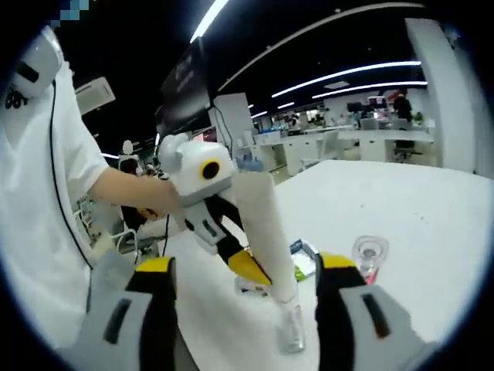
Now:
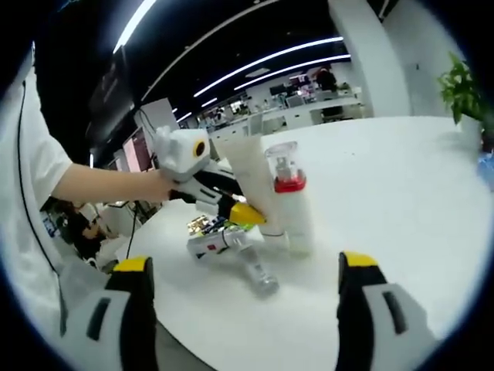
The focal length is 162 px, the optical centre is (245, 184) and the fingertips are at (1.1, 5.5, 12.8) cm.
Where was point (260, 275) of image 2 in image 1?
[294, 338]
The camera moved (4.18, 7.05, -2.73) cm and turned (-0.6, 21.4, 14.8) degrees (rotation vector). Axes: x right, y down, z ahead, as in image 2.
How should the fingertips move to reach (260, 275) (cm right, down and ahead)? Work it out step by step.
Same point in image 1: (294, 338)
Lens distortion: too large to triangulate
Estimated depth: about 19.0 cm
Right of the camera: about 2.0 cm
Down from the camera: about 12.0 cm
Offset = (right, down, depth) - fingertips = (2.0, 12.0, 19.0) - (1.1, 5.5, 12.8) = (0.9, 6.5, 6.2) cm
Between the fingers? no
